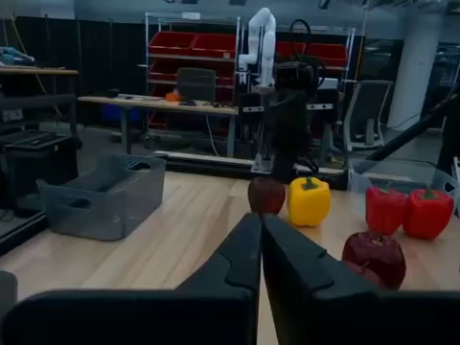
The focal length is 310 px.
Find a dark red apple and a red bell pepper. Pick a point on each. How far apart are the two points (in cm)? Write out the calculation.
Dark red apple: pixel (372, 249), depth ≈ 34.1 cm
Red bell pepper: pixel (429, 209), depth ≈ 49.4 cm
Offset in the image plane ≈ 16.2 cm
Depth offset = 49.4 - 34.1 = 15.3 cm
Total distance = √(offset in the image plane² + depth offset²) = √(16.2² + 15.3²) = 22.3 cm
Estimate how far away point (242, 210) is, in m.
0.592
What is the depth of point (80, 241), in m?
0.448
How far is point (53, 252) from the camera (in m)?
0.421
